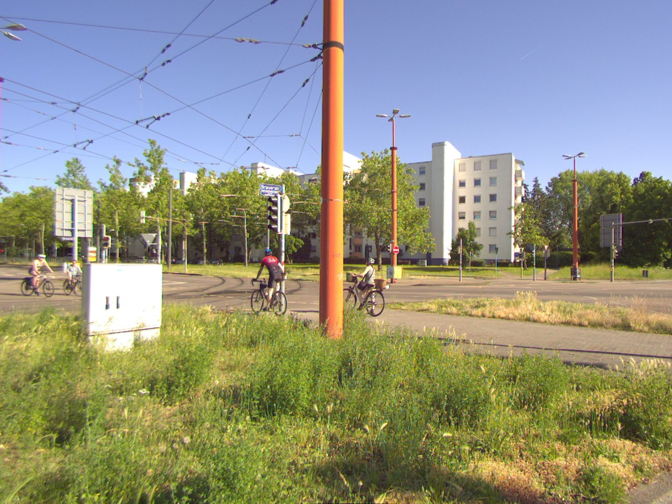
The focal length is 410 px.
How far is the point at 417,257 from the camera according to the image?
6667 centimetres

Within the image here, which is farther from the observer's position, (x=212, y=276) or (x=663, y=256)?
(x=663, y=256)

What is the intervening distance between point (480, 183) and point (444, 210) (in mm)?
7934

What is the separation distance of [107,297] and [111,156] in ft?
171

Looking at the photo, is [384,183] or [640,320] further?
[384,183]

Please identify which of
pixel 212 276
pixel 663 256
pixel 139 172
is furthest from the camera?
pixel 663 256

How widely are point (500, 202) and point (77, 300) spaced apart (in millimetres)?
70421

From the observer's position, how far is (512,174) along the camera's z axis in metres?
71.0

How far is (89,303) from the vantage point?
21.8 ft

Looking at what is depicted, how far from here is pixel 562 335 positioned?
320 inches

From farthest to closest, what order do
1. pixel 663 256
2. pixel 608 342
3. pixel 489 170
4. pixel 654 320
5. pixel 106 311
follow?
pixel 489 170 → pixel 663 256 → pixel 654 320 → pixel 608 342 → pixel 106 311

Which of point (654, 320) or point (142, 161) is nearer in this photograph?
point (654, 320)

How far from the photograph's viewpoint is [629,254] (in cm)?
5585

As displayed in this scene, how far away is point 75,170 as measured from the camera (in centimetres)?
5768

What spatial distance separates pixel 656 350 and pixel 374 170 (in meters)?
50.1

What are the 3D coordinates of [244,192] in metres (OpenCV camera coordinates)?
(-11.76, -7.40, 53.99)

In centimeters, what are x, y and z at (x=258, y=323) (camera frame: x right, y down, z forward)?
(-145, 127, 778)

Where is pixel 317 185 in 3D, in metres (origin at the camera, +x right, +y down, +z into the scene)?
(-0.33, -1.19, 7.73)

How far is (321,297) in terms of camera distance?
24.9ft

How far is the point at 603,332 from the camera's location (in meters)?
8.46

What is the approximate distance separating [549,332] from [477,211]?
217 feet

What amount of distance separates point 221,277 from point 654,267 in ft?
191

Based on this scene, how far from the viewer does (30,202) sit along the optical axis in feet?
209
